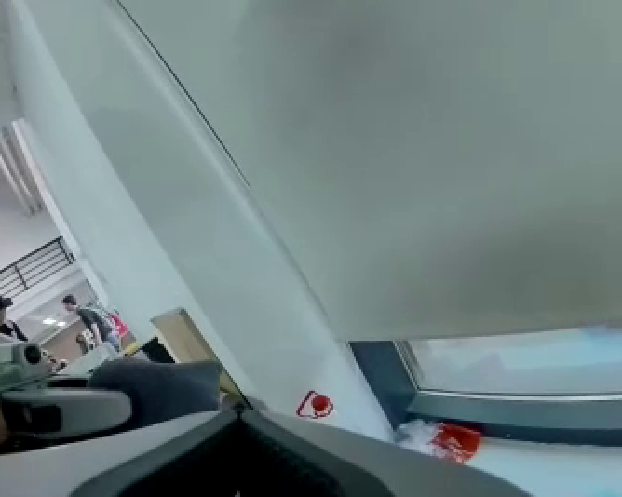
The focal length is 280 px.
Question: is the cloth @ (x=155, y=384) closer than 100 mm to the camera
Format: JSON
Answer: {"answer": false}

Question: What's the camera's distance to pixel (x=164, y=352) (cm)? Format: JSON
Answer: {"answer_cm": 61.6}

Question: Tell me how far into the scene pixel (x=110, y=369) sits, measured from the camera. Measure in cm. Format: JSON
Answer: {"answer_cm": 16.6}

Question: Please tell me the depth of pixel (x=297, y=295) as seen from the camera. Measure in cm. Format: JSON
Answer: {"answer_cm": 62.2}

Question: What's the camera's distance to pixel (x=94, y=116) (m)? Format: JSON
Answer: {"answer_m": 0.446}

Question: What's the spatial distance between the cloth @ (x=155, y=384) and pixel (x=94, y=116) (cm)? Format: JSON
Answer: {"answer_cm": 57.4}

